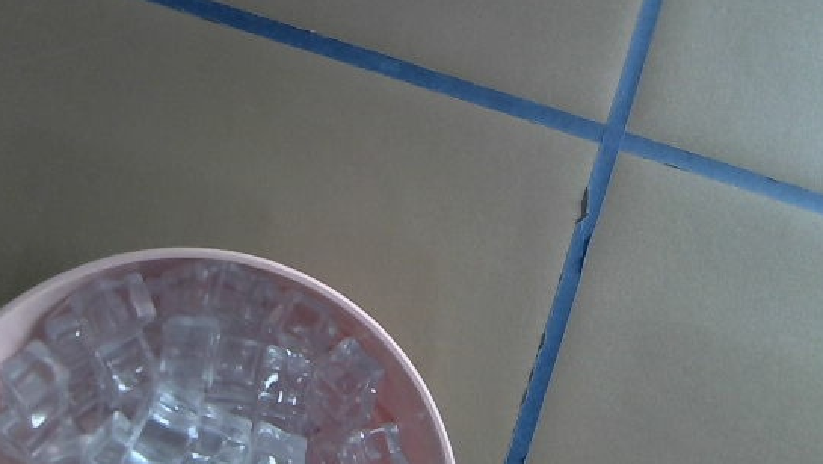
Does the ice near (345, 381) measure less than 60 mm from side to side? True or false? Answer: True
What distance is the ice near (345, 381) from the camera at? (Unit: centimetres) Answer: 29.9 cm
